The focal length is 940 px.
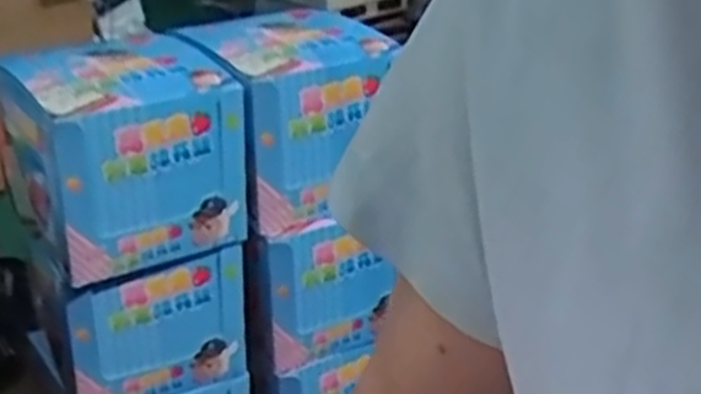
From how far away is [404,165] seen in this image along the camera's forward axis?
34.1 cm

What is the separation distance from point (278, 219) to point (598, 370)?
538 millimetres

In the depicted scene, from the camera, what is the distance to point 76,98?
0.69 metres

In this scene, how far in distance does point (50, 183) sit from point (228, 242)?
15.1 centimetres

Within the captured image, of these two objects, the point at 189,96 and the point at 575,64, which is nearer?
the point at 575,64

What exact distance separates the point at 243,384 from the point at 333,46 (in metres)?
0.31

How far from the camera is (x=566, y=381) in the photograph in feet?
0.88

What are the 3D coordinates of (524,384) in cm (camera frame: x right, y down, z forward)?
(5.3, 5.7, 28.7)

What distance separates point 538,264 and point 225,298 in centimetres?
54.0

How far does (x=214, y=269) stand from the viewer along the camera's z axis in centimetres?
76.7

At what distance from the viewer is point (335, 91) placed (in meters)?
0.77

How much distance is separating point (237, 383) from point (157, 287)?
13.0cm

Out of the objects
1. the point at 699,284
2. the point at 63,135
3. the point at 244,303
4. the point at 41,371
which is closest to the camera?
the point at 699,284

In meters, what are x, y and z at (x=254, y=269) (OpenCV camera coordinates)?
(-0.080, 0.061, 0.787)

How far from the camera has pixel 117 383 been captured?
75.8 cm

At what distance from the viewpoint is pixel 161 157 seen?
2.307ft

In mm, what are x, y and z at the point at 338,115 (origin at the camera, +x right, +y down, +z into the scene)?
(-10, -67, 783)

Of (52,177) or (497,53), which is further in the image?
(52,177)

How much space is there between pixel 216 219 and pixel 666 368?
0.54 m

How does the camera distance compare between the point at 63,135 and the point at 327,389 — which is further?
the point at 327,389

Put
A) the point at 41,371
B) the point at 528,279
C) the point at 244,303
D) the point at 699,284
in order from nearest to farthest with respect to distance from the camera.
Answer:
the point at 699,284
the point at 528,279
the point at 244,303
the point at 41,371

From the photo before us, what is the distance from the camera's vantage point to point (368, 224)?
0.35 metres

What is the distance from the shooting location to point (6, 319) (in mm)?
1207
